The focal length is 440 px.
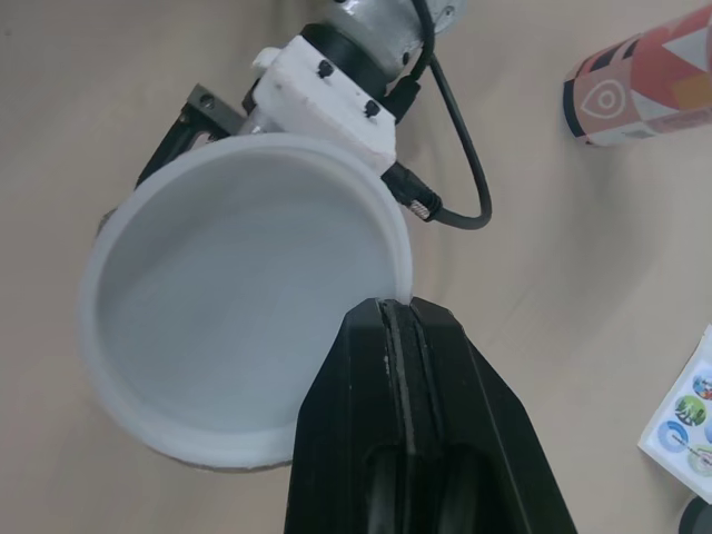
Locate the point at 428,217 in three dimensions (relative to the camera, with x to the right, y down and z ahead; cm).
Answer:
(3.1, -2.2, 18.5)

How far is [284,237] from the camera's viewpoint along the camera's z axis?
0.110 metres

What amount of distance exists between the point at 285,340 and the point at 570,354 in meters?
0.297

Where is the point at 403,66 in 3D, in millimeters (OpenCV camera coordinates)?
(21, -90, 194)

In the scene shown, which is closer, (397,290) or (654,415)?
(397,290)

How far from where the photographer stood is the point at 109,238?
0.085 metres

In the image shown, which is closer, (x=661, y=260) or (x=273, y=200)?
(x=273, y=200)

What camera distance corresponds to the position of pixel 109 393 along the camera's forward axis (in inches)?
3.45

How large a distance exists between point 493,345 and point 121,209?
0.884 feet

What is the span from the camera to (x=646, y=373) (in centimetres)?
38.0

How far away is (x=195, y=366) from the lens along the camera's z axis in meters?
0.103

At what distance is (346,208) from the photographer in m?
0.105

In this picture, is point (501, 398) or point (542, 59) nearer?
point (501, 398)

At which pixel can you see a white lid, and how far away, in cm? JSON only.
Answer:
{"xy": [239, 335], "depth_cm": 10.9}

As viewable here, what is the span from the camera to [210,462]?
95mm

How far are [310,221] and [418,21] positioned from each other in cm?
13.0

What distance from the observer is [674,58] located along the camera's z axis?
0.795 feet

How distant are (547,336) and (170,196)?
30.4 cm
